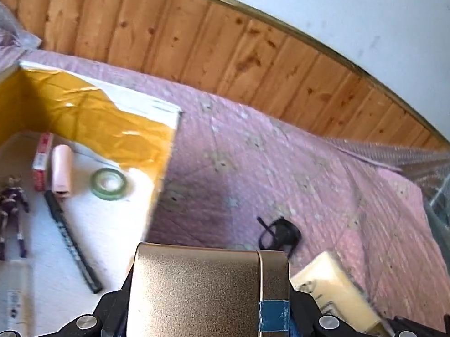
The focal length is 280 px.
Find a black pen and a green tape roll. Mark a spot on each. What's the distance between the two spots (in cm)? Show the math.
Black pen: pixel (72, 242), depth ≈ 26.4 cm
Green tape roll: pixel (106, 181), depth ≈ 34.5 cm
Gap in the image plane ≈ 6.7 cm
Depth gap = 34.5 − 26.4 = 8.1 cm
Distance = √(gap in the image plane² + depth gap²) = √(6.7² + 8.1²) = 10.5 cm
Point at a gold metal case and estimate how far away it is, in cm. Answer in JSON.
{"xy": [195, 313], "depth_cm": 7.9}
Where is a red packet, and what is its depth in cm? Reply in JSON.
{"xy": [43, 161], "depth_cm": 28.5}
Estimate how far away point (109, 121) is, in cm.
32.5
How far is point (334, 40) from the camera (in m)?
0.534
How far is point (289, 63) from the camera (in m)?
0.585
